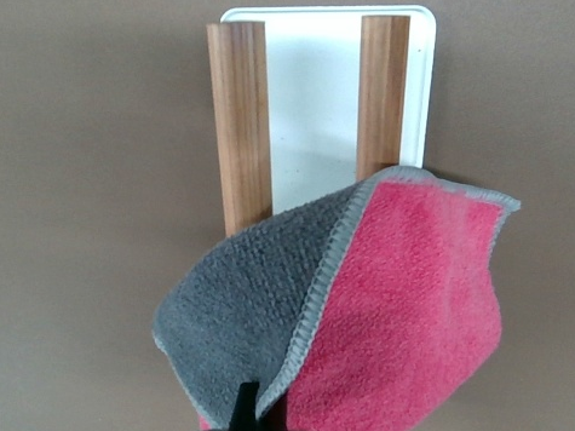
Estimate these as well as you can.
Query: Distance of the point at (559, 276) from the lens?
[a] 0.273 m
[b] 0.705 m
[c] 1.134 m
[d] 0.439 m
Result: a
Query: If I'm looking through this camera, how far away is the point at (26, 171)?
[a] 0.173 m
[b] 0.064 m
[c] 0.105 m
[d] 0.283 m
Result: d
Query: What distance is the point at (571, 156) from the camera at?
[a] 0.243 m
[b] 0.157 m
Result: a
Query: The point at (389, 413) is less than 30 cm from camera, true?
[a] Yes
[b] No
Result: a
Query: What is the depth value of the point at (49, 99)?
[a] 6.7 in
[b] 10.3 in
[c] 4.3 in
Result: b
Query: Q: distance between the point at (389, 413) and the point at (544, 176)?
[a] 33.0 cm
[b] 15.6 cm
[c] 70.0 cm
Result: b
